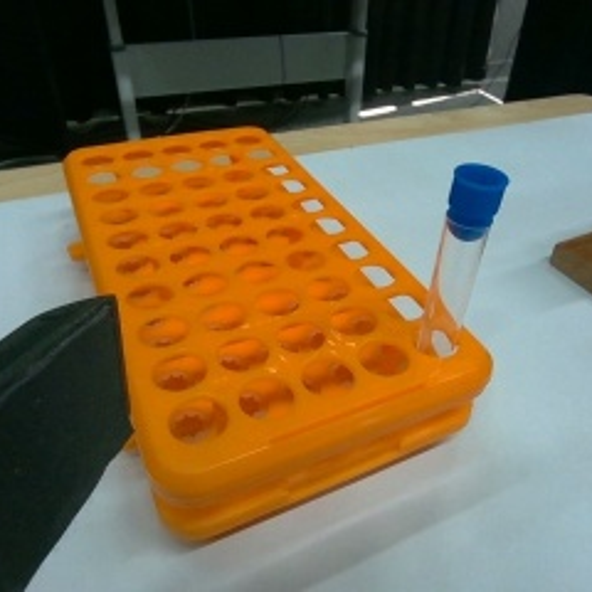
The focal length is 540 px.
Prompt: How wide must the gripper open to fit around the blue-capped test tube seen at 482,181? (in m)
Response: Approximately 0.014 metres.

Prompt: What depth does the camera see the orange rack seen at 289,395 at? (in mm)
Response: Approximately 179 millimetres.

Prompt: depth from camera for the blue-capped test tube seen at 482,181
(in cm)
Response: Approximately 16.1 centimetres.

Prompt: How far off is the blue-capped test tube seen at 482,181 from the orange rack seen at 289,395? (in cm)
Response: Approximately 9.2 centimetres.

